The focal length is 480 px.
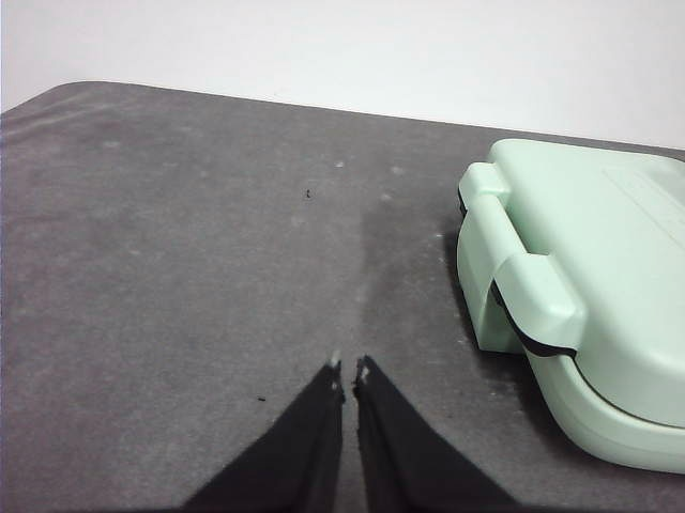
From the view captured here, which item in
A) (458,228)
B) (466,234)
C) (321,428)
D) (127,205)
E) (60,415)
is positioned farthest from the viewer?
(458,228)

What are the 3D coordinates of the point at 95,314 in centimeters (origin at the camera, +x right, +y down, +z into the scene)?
(-15.4, 3.5, 29.5)

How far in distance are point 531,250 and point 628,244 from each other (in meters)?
0.048

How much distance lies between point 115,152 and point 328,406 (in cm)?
47.7

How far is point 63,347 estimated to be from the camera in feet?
0.890

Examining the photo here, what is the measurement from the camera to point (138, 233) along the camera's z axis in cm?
37.2

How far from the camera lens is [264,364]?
27.8 centimetres

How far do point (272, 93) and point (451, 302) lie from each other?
0.468 metres

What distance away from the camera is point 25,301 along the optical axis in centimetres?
29.7

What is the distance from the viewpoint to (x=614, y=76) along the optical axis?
673mm

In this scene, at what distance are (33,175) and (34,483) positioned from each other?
0.314m

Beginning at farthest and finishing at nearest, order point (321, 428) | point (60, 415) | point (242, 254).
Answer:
point (242, 254) → point (60, 415) → point (321, 428)

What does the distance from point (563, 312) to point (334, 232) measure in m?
0.223

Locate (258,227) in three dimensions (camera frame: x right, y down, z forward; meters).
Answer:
(-0.076, -0.025, 0.402)

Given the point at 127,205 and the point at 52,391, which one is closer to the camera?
the point at 52,391

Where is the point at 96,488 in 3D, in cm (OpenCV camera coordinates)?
(-10.8, 9.9, 20.8)

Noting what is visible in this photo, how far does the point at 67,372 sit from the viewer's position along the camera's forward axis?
10.14 inches

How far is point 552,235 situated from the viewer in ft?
0.872

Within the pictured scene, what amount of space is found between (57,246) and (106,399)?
0.154 m

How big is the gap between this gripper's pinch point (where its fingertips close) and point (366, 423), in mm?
22

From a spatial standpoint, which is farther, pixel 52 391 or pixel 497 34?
pixel 497 34

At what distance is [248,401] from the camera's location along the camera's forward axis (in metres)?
0.256

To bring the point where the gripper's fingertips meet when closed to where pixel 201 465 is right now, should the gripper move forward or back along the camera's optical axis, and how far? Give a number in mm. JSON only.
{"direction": "forward", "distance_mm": 100}

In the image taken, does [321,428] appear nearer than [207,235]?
Yes

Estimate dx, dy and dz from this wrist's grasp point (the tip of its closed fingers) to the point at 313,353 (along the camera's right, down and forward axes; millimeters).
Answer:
(-23, 28, 166)

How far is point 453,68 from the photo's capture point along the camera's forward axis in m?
0.669

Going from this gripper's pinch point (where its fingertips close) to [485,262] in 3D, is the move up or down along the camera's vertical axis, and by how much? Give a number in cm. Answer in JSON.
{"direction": "up", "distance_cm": 2.6}
